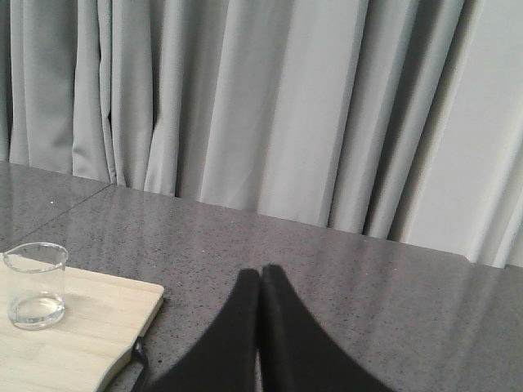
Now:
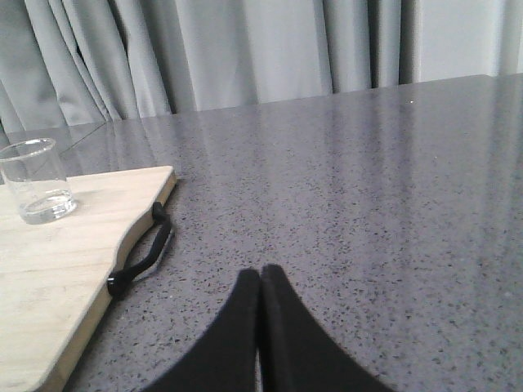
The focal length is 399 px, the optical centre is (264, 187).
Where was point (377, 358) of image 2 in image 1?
out of view
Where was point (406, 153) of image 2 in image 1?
[379, 341]
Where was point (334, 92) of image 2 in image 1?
[328, 227]
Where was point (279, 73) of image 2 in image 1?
[284, 193]
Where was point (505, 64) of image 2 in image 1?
[484, 254]
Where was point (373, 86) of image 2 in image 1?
[364, 232]
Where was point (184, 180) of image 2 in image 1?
[170, 301]
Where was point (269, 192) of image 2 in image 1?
hidden
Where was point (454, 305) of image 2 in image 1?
out of view
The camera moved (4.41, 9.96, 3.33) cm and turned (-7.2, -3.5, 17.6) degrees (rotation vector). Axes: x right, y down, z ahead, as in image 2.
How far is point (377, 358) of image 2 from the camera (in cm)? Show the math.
In image 1: out of view, so can't triangulate
Depth: about 19.1 cm
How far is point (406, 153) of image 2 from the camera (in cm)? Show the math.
In image 1: (379, 341)
Lens distortion: small
Corrected for the turn = (379, 341) rotated by (7.2, 3.5, -17.6) degrees = (435, 245)
Disparity in y = 245 - 153 = 92 px
Pixels from centre = 245 - 187 = 58 px
Depth = (focal length * move down - pixels from centre * move ahead) / disparity = (399 * 9.96 - 58 * 3.33) / 92 = (3974.04 - 193.14) / 92 = 3780.9 / 92 = 41.1 cm
